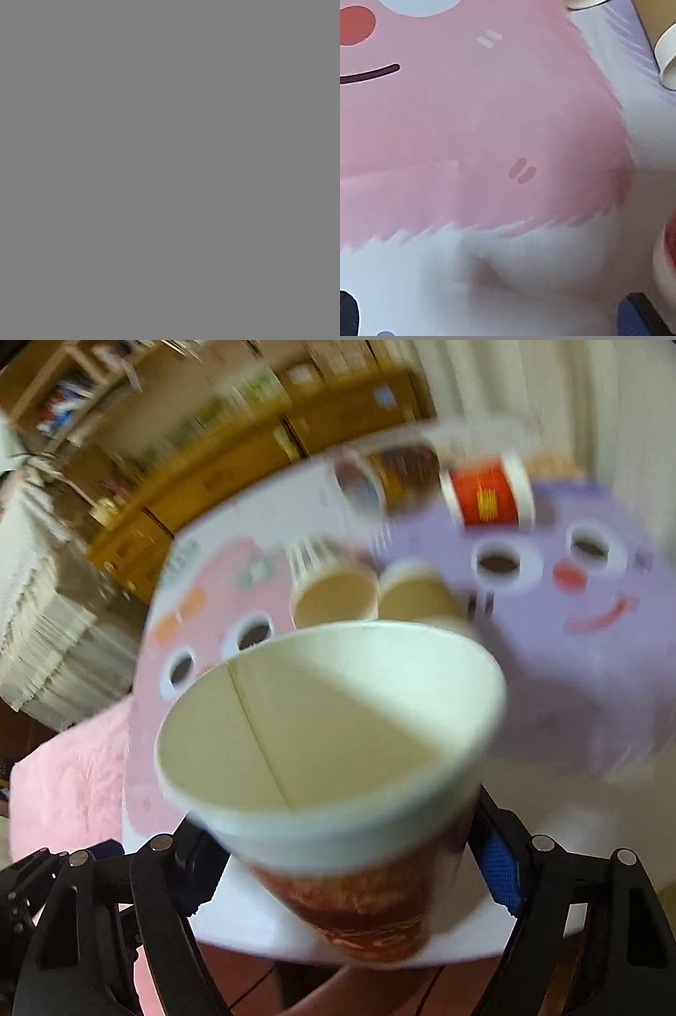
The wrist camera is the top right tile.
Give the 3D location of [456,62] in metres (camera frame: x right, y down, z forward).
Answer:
(-0.035, -0.071, 0.257)

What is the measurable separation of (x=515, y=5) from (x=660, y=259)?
20.5 cm

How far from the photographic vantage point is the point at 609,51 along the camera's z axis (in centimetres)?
28.1

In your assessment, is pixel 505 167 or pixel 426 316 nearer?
pixel 426 316

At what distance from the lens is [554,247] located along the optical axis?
23.5 cm

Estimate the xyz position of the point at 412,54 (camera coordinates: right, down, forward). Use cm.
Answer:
(-6.4, -7.8, 25.4)

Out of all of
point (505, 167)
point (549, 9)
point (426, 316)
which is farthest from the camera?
point (549, 9)

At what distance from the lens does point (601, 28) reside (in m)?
0.286

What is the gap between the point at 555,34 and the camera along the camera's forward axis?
0.276 meters

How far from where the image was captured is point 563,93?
0.264 m

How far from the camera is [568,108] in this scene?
0.857 feet

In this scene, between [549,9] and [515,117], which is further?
[549,9]

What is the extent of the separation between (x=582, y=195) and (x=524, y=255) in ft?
0.175

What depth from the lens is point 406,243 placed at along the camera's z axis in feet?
0.725

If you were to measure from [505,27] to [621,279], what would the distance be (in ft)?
0.625

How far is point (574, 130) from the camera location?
0.845 feet

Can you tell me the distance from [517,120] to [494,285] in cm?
10.6

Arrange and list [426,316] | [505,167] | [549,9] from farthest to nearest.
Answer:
[549,9] > [505,167] > [426,316]

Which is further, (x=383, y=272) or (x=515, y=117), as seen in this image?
(x=515, y=117)

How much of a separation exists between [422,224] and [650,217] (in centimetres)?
14.9

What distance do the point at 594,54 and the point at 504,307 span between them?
18.7 cm

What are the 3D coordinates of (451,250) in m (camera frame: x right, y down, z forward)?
(-0.033, 0.048, 0.224)

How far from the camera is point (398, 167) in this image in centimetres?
23.2
